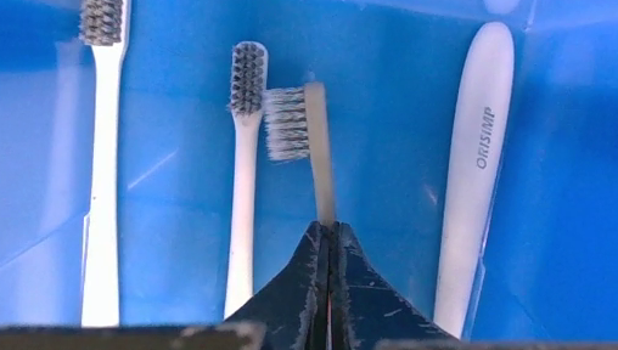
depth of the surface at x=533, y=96 15 centimetres
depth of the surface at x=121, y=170 16 centimetres
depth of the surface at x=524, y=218 15 centimetres
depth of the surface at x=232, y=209 17 centimetres
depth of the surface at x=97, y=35 15 centimetres
